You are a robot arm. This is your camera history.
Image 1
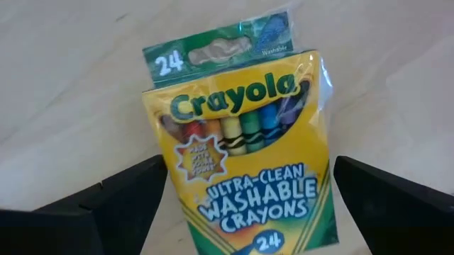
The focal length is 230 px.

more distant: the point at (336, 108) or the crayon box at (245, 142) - the point at (336, 108)
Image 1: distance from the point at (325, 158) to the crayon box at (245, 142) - 4 centimetres
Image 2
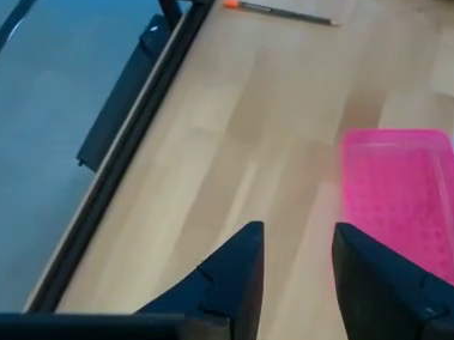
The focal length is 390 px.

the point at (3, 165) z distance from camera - 156 centimetres
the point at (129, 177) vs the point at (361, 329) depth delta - 43 centimetres
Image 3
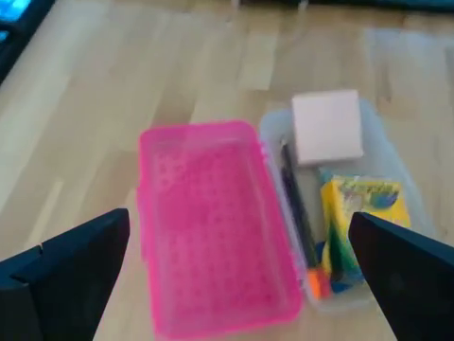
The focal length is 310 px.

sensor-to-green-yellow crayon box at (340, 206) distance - 29 centimetres
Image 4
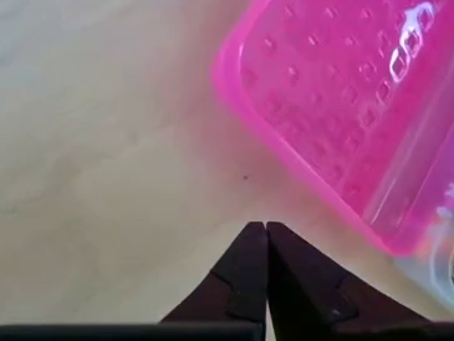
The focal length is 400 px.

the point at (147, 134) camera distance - 16 centimetres
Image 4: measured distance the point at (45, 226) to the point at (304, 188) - 12 centimetres
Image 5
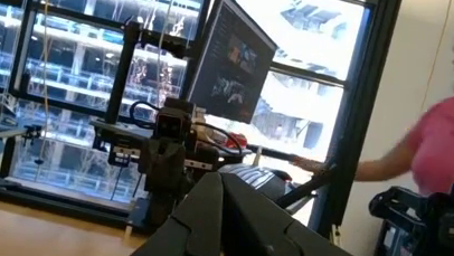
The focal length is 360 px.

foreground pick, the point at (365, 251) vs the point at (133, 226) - the point at (133, 226)
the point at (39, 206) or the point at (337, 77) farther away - the point at (337, 77)
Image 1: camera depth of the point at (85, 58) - 11 centimetres
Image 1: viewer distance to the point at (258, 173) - 10 centimetres
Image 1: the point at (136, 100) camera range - 12 centimetres
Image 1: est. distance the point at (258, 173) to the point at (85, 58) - 10 centimetres
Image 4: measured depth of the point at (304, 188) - 20 centimetres
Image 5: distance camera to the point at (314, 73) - 331 centimetres
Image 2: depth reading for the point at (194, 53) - 57 centimetres
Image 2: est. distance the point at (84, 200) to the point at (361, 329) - 46 centimetres
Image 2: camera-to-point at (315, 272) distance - 44 centimetres
